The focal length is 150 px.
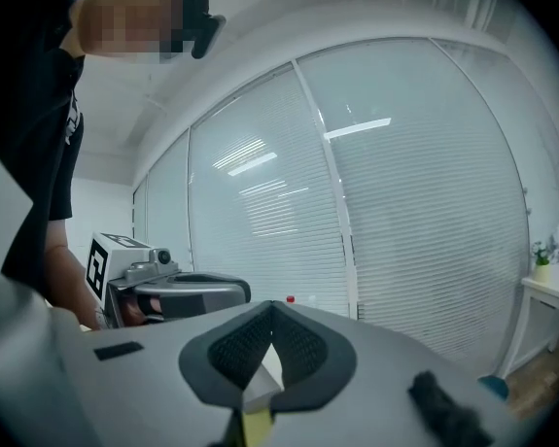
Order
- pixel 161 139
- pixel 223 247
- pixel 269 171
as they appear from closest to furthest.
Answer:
1. pixel 269 171
2. pixel 223 247
3. pixel 161 139

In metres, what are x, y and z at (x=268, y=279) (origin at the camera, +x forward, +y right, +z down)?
(0.778, -0.058, 0.311)

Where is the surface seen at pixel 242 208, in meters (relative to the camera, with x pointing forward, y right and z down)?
(0.866, -0.223, -0.092)

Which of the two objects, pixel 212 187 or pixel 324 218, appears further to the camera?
pixel 212 187

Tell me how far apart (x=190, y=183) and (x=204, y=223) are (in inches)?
16.53

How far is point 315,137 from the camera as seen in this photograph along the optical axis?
0.69 m

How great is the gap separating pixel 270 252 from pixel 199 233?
63.0 cm

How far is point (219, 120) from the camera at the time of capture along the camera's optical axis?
39.92 inches

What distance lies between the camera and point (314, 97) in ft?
2.27

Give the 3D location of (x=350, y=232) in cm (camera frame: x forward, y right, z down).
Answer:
(60.6, 30.9, 3.9)

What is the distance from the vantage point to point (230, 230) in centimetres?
90.0

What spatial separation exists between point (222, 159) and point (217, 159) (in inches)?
2.18

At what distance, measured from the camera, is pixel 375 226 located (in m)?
0.57

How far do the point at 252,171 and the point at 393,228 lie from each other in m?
0.79

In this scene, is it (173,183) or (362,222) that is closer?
(362,222)

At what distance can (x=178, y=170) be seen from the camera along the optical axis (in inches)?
48.04

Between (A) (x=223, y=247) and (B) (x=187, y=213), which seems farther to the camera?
(B) (x=187, y=213)

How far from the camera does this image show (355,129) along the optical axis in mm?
606

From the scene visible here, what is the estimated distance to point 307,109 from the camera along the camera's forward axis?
70.6cm

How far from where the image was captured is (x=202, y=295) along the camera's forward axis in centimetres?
9.9

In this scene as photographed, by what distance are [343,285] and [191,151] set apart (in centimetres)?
156.4

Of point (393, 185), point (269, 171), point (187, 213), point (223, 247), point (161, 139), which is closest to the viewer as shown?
point (393, 185)

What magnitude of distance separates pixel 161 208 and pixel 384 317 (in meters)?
2.07
